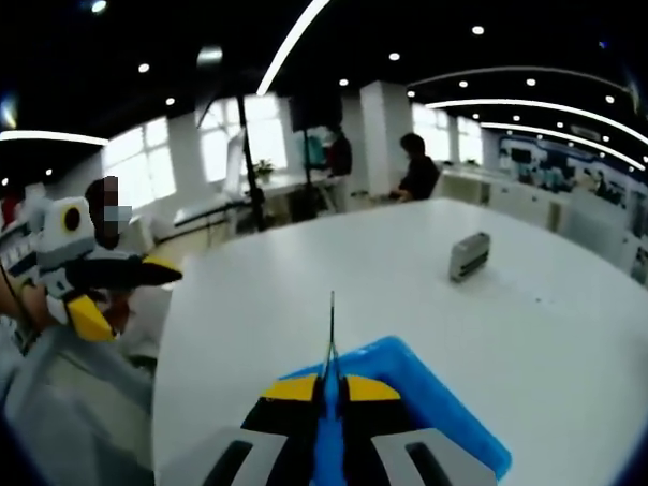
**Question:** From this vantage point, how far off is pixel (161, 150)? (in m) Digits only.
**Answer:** 3.07

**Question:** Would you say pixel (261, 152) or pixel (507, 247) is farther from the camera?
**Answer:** pixel (261, 152)

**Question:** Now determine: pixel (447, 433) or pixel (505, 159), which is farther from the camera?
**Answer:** pixel (505, 159)

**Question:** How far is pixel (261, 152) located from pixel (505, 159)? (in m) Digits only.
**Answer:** 5.12

